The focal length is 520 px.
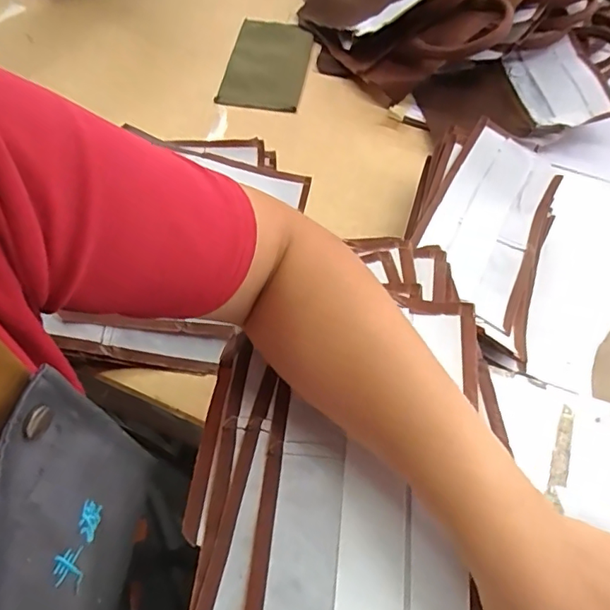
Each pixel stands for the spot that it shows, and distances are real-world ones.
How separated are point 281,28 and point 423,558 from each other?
74.0 cm

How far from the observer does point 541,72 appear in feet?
2.236

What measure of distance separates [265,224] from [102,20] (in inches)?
28.07

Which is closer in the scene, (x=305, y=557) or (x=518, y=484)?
(x=518, y=484)

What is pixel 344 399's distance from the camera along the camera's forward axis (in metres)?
0.290

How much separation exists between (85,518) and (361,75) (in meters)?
0.640

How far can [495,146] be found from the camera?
0.541 metres

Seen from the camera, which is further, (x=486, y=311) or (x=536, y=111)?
(x=536, y=111)

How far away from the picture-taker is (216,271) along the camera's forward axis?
0.873 ft

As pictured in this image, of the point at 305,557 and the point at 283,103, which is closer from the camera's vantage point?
the point at 305,557

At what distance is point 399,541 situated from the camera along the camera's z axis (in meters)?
0.282

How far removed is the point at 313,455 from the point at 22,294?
0.182m

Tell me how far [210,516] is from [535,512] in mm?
176

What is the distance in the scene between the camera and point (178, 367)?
0.489 m

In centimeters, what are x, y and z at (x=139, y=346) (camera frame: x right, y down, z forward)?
(-15.4, 3.8, 48.4)

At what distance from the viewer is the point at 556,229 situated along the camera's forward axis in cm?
58.6

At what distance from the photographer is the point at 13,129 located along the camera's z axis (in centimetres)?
19.0

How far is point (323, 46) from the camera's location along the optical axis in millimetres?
748

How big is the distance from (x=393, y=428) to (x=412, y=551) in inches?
2.73

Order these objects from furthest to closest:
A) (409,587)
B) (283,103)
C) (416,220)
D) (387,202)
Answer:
(283,103), (387,202), (416,220), (409,587)

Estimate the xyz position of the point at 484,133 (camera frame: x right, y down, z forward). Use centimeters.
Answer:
(18.6, -17.8, 54.0)

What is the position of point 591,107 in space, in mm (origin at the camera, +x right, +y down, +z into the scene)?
(346, -238, 629)

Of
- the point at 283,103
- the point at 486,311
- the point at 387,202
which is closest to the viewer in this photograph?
the point at 486,311
